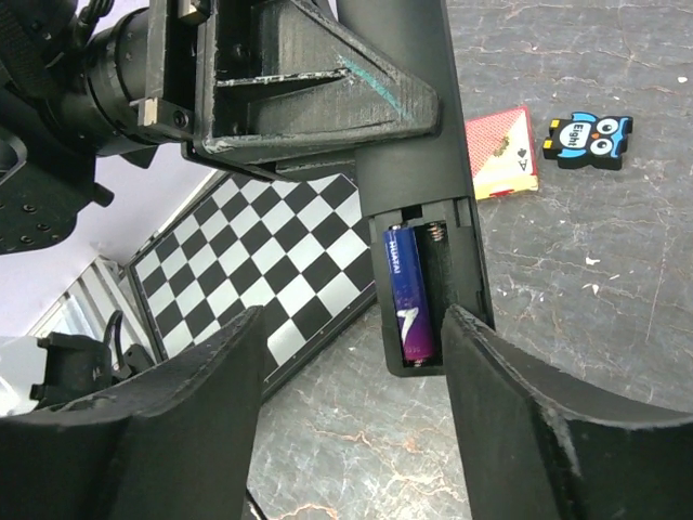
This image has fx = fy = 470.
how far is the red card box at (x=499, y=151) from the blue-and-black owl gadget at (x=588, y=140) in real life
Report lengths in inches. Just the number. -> 3.1
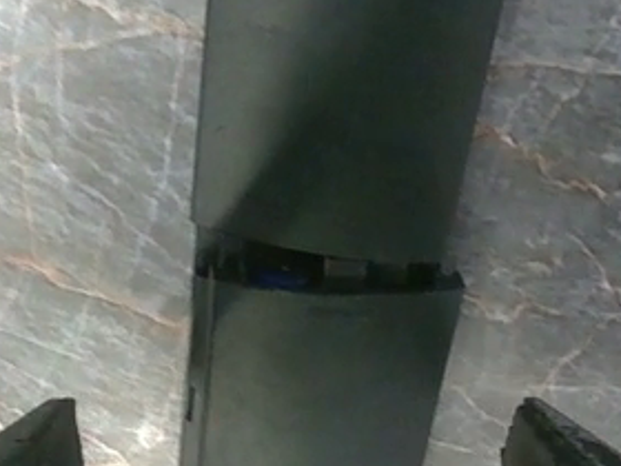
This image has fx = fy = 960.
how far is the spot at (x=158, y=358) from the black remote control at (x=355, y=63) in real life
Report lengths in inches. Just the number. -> 2.6
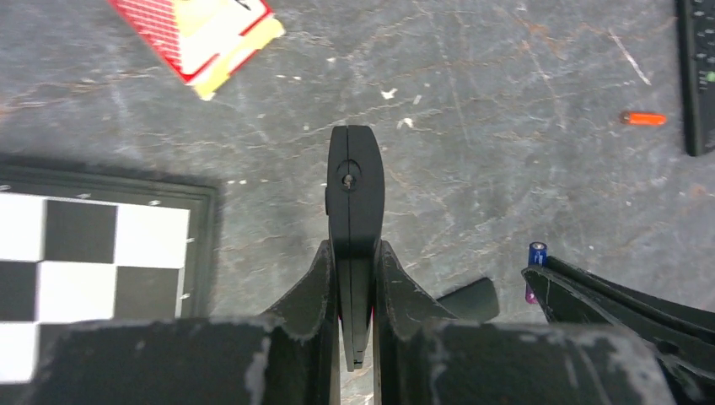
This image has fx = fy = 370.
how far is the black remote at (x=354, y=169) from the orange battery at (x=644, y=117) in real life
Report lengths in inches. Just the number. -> 13.5
